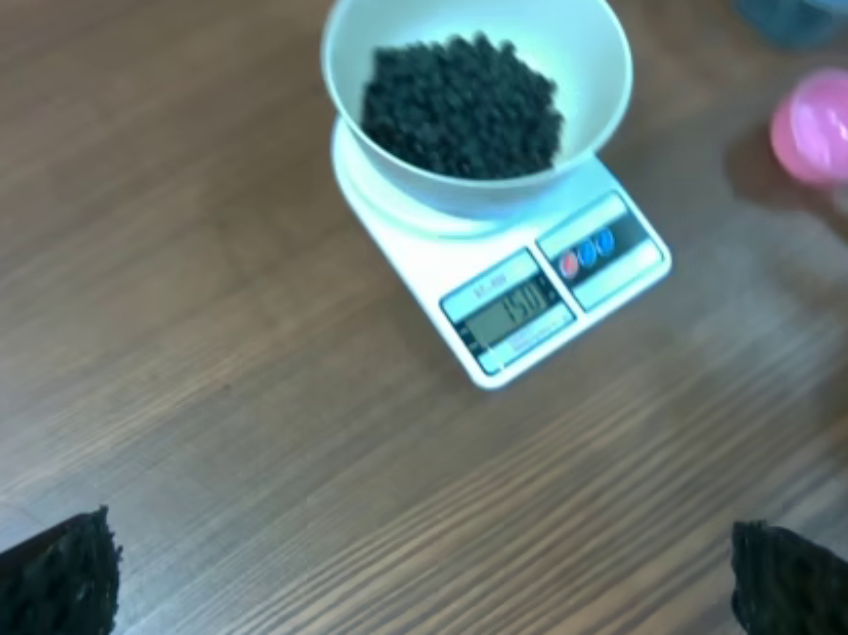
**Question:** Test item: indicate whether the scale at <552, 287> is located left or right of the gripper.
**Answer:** From the hand's current position, the scale at <552, 287> is to the right.

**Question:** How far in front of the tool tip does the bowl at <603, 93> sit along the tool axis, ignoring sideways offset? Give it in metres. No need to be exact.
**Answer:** The remaining forward travel before the fingers are even with the bowl at <603, 93> is 0.33 m.

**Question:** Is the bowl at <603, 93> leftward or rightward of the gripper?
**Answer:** The bowl at <603, 93> lies to the gripper's right.

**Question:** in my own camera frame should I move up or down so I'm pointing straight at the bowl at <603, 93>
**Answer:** Per the wrist feed, pointing the jaws at the bowl at <603, 93> needs a move up.

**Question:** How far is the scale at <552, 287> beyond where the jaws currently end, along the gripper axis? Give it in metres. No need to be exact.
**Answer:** For the fingertips to be even with the scale at <552, 287>, the arm must advance 0.30 m.

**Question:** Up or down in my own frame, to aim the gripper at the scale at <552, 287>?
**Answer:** To aim directly at the scale at <552, 287>, the end effector must shift, in its own frame, down.

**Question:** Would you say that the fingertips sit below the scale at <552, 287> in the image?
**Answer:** Yes.

